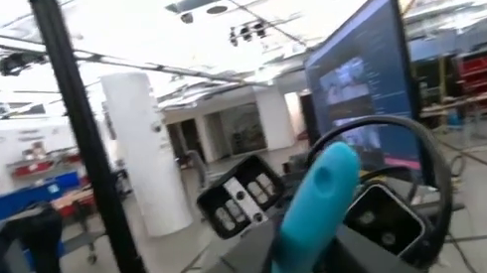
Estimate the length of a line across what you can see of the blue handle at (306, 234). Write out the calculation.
Real span ≈ 1.5 cm
Endpoints: (282, 222), (327, 246)
Apparent span = sqrt((327 - 282)^2 + (246 - 222)^2) = 51 px
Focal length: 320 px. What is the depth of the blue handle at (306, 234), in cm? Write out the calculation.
Depth = focal length * real span / apparent span = 320 * 1.5 / 51 = 9.4 cm
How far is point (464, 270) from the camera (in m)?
2.249
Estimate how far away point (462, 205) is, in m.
3.266
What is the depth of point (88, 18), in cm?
355.1
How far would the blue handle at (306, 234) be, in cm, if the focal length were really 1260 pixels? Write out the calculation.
Depth = focal length * real span / apparent span = 1260 * 1.5 / 51 = 37.1 cm
